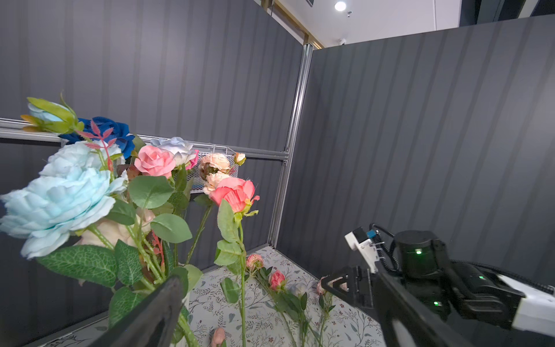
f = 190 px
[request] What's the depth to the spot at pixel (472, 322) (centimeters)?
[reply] 58.1 centimeters.
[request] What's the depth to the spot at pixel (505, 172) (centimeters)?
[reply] 52.7 centimeters.
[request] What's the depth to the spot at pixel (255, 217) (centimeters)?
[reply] 95.3 centimeters.
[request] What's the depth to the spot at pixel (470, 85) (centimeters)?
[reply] 56.6 centimeters.
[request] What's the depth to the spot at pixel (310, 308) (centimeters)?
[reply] 68.9 centimeters.
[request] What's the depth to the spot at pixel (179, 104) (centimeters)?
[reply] 57.2 centimeters.
